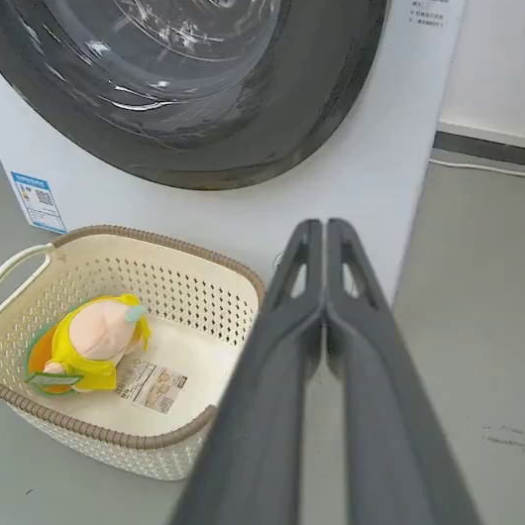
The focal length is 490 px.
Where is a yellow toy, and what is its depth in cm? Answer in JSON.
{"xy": [101, 330], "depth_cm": 52.8}
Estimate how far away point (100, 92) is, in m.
0.552
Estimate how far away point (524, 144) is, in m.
1.013
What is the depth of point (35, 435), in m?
0.570
